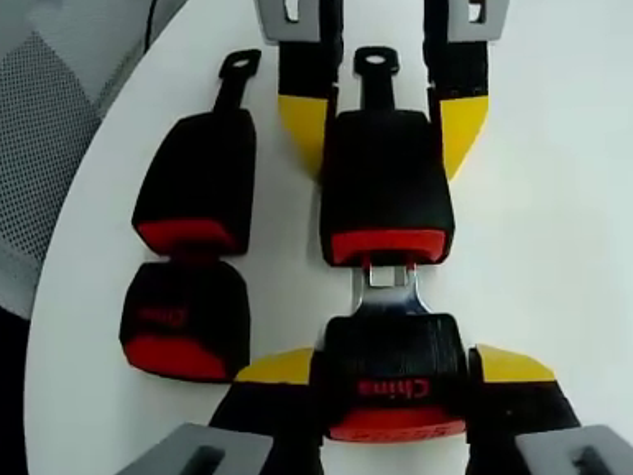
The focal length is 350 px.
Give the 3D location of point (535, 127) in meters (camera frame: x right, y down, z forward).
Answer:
(0.124, -0.063, 0.165)

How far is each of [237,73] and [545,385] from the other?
0.745 feet

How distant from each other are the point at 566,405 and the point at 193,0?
1.360ft

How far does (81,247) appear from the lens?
17.6cm

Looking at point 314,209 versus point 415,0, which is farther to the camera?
point 415,0

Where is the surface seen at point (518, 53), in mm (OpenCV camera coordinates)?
(138, -129, 189)

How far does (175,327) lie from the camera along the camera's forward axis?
0.12 metres

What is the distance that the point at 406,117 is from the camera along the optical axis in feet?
0.48

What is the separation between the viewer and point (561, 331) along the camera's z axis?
125 mm

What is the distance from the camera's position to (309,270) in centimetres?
15.4

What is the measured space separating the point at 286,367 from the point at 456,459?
80 mm

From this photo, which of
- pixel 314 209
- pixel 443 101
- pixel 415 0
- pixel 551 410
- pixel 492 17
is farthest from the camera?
pixel 415 0

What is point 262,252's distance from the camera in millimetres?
161

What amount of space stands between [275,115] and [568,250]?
0.575ft

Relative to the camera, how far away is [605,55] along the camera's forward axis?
17.8 centimetres

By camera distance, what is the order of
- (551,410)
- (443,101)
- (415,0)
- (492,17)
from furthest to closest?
(415,0), (443,101), (492,17), (551,410)

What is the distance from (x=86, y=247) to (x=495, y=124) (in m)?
0.25

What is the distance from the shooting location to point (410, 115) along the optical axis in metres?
0.15

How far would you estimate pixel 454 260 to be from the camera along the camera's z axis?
14.6cm

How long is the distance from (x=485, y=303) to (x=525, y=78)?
15.3 cm

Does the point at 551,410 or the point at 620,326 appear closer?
the point at 551,410

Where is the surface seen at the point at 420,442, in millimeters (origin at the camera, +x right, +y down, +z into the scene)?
(37, 82, 116)

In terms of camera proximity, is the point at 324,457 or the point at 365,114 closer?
the point at 324,457
